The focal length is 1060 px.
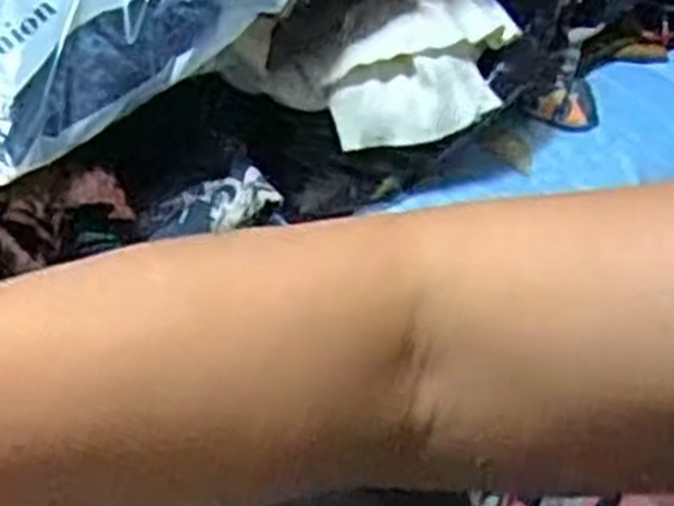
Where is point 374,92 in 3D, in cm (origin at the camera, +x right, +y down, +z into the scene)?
(2.6, -11.7, 77.6)

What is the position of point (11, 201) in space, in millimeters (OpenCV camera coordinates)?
(-201, -31, 637)

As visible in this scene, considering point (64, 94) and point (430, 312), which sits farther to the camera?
point (64, 94)

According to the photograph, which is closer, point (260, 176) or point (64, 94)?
point (64, 94)

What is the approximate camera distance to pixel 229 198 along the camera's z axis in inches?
29.23

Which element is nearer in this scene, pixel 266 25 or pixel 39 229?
pixel 39 229

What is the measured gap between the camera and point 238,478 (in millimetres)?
294

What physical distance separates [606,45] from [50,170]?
1.697ft

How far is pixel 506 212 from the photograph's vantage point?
0.309 m

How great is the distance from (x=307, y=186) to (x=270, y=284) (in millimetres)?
491

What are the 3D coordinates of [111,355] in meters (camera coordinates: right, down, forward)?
(-0.057, 0.026, 0.267)

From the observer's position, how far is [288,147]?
0.774 metres

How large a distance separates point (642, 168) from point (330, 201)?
0.269 meters

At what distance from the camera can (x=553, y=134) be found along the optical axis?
2.873 feet

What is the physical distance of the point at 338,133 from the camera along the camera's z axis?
78.1 cm

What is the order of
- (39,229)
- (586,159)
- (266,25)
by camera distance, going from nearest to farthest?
(39,229) → (266,25) → (586,159)

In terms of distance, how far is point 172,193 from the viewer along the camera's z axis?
2.392ft

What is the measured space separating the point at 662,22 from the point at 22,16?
1.884ft

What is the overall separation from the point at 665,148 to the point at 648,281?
0.679 metres

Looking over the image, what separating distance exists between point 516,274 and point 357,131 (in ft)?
1.646

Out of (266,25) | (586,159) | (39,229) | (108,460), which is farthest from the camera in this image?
(586,159)

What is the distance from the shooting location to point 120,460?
27.2 cm

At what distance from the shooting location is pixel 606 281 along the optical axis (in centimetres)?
27.3
